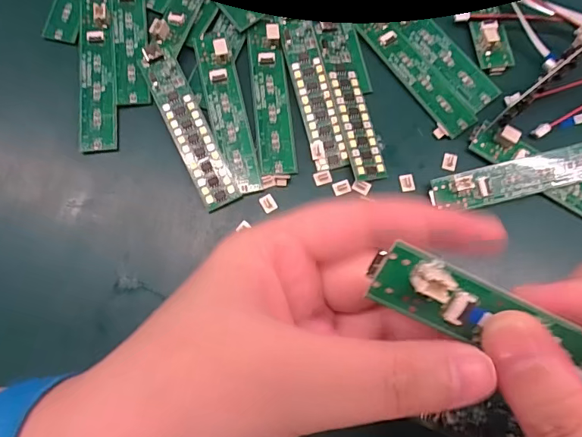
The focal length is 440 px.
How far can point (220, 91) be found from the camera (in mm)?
216

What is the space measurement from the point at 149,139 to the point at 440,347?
0.542 ft

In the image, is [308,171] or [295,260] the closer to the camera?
[295,260]

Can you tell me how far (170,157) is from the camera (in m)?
0.213

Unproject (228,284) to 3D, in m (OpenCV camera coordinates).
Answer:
(-0.017, 0.018, 0.123)

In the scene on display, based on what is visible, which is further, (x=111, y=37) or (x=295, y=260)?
(x=111, y=37)

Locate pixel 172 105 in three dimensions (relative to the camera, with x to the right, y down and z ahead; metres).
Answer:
(-0.056, -0.054, 0.211)

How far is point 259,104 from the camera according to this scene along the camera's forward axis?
0.712 feet

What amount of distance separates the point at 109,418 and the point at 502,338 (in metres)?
0.098

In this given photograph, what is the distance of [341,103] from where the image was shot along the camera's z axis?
21.3 centimetres

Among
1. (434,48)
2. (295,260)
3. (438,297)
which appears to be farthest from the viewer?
(434,48)

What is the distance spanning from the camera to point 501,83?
223 millimetres

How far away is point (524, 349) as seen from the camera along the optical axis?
10.8 cm

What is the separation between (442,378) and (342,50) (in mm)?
169

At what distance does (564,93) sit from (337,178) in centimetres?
12.0

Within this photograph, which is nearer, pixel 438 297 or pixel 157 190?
pixel 438 297

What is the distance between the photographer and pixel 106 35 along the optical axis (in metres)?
0.223

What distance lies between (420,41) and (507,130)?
0.064 m

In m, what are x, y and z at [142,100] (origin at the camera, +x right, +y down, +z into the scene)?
(-0.073, -0.058, 0.218)

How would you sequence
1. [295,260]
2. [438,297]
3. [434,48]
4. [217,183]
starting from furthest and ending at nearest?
[434,48] > [217,183] > [295,260] > [438,297]

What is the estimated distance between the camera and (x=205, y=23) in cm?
22.6

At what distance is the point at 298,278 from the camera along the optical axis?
132 mm

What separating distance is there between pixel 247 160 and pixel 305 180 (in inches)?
1.13
